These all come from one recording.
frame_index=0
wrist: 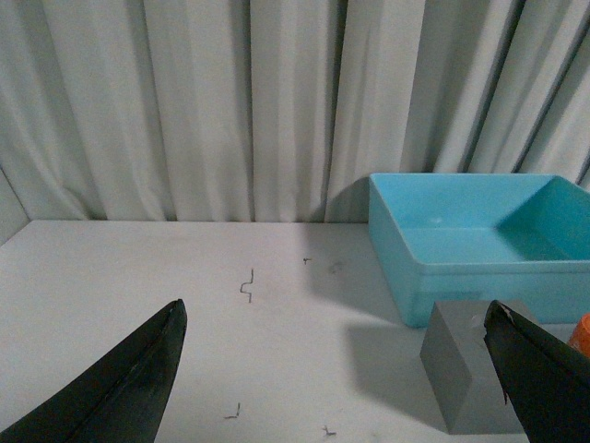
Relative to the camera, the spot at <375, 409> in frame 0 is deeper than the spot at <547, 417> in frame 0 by 27.2 centimeters.
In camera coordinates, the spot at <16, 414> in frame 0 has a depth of 34.1 centimeters.
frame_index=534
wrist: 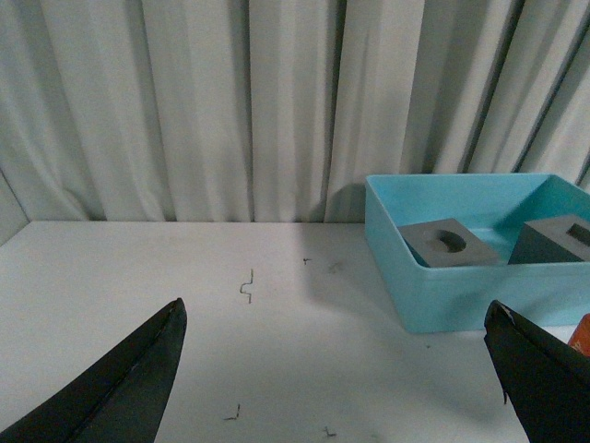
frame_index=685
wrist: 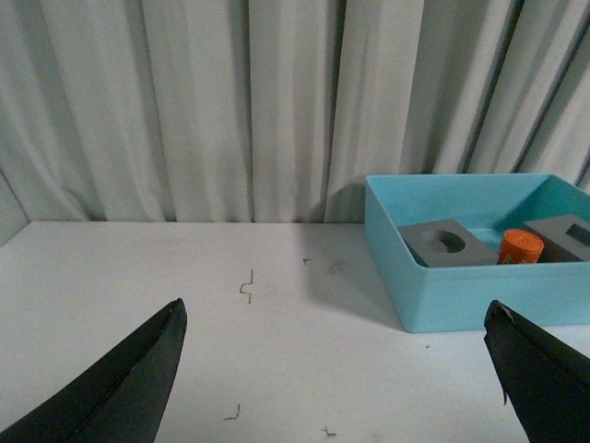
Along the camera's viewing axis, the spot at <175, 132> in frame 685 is 53.3 centimeters out.
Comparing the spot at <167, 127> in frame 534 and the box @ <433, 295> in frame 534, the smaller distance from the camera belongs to the box @ <433, 295> in frame 534.
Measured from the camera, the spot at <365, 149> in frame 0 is 55.2 centimeters away.
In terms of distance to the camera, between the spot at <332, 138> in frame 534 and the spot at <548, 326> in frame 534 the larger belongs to the spot at <332, 138> in frame 534.
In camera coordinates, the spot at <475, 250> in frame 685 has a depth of 43.7 centimeters.
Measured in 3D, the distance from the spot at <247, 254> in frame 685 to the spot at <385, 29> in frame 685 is 36.0 centimeters.
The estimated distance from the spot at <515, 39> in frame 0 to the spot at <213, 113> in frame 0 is 42.6 centimeters.
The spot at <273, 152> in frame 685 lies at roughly 55.4 centimeters from the camera.
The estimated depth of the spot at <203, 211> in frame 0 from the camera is 62.0 centimeters.
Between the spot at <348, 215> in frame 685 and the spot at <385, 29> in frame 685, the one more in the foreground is the spot at <385, 29> in frame 685.
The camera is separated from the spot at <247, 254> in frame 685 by 56.4 centimeters.
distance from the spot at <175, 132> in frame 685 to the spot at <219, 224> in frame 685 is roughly 17.4 centimeters
